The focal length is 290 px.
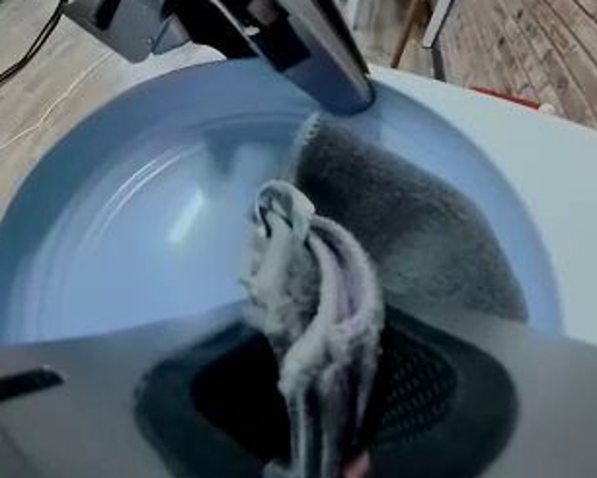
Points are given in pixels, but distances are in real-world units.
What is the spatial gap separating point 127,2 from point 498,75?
1022 millimetres

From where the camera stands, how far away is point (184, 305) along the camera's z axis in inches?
5.89

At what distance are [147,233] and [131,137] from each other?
5.4 centimetres

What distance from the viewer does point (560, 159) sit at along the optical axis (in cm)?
18.1

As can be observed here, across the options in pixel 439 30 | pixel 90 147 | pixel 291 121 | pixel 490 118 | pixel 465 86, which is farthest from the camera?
pixel 439 30

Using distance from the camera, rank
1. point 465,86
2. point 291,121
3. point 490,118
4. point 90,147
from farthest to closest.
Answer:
point 465,86
point 490,118
point 291,121
point 90,147

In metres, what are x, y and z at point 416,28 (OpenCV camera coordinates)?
(0.753, -1.301, 1.430)

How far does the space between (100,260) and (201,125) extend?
0.308 ft

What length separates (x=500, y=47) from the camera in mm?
682

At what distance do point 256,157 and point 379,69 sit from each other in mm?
131

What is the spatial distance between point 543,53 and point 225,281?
857mm

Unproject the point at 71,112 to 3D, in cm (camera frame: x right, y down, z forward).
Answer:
(-106.3, -49.7, 109.4)

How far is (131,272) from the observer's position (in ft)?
0.494

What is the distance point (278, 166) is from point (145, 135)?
3.12 inches

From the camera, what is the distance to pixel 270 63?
4.84 inches

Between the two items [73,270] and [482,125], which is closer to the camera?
[73,270]

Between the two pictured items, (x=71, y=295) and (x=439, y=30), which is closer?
(x=71, y=295)

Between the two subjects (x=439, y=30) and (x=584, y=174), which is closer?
(x=584, y=174)

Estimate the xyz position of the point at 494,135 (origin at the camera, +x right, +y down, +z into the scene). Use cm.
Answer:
(15.2, -7.1, 18.6)

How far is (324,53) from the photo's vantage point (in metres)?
0.116

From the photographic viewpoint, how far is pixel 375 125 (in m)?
0.162

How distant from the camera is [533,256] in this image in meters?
0.122

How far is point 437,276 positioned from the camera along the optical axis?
113mm
